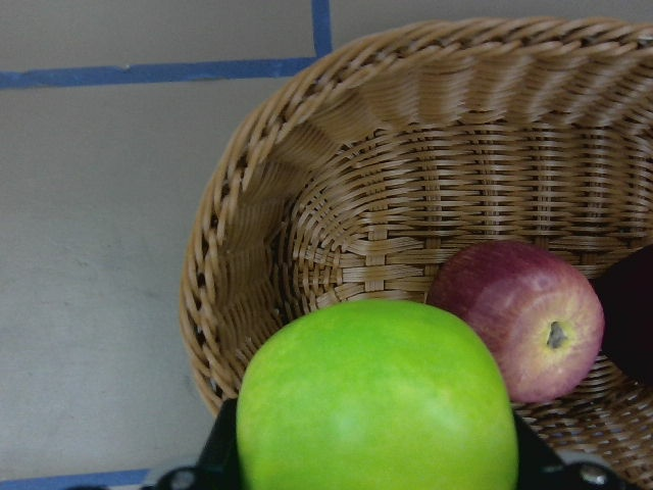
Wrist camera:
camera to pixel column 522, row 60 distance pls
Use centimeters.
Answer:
21.8 centimeters.
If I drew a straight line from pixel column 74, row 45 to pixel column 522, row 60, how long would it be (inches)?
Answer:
9.0 inches.
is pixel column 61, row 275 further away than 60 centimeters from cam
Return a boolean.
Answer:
False
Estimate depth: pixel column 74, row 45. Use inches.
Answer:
10.0 inches.
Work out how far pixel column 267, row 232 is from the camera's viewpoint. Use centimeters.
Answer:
26.2 centimeters.
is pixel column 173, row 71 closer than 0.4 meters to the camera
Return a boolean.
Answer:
True
